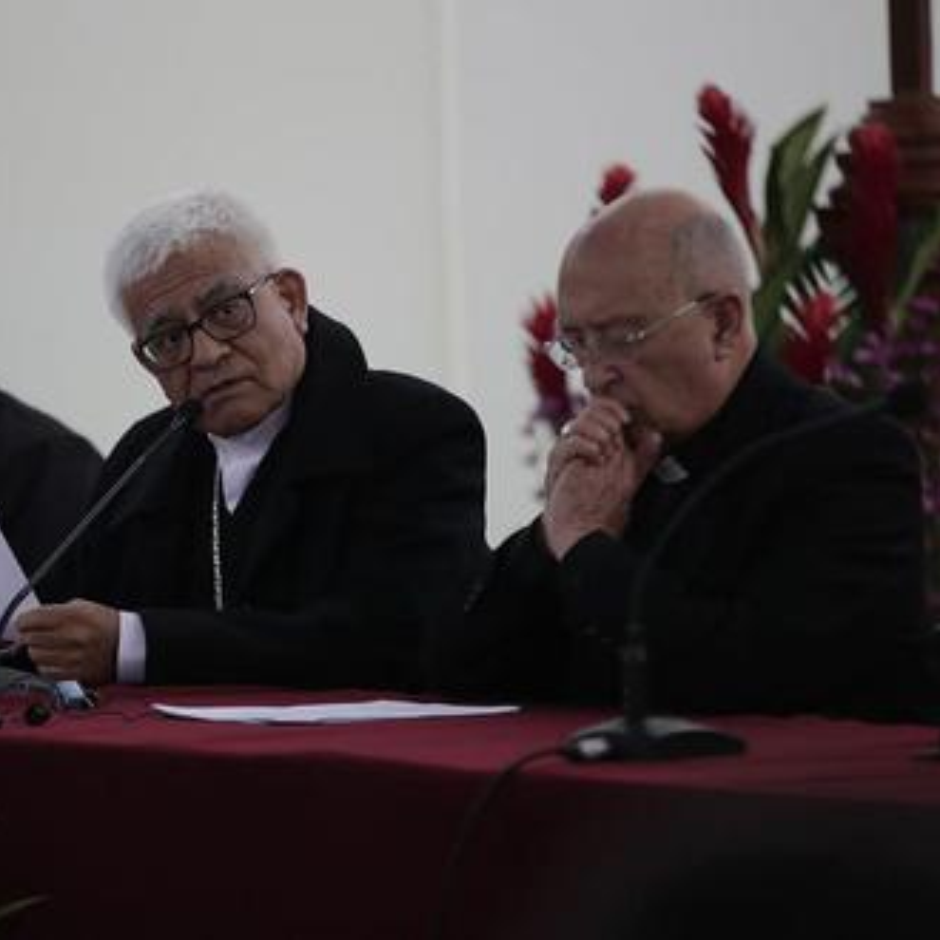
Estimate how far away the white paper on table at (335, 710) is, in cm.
608.6
